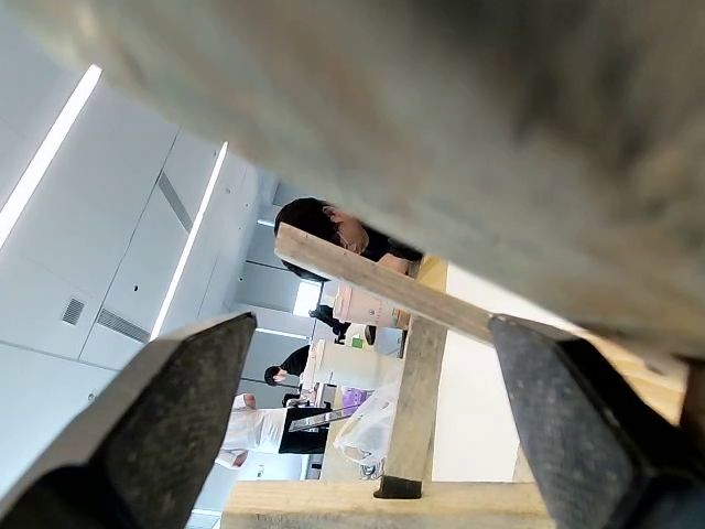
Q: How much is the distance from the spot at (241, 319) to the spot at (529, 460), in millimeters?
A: approx 79 millimeters
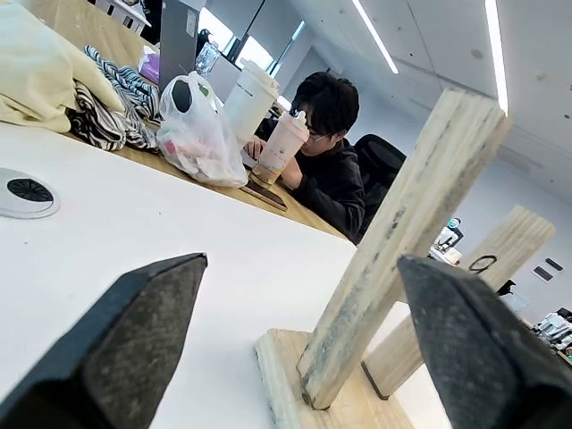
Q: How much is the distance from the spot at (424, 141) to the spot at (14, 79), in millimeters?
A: approx 384 millimeters
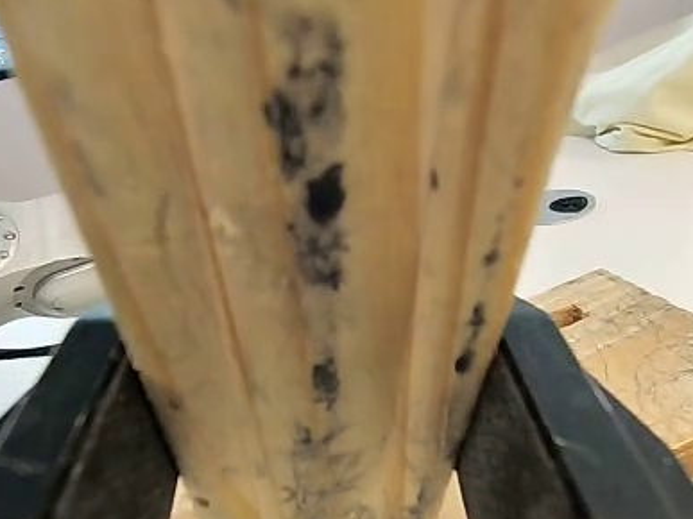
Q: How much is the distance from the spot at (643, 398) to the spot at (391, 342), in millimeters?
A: approx 199 millimeters
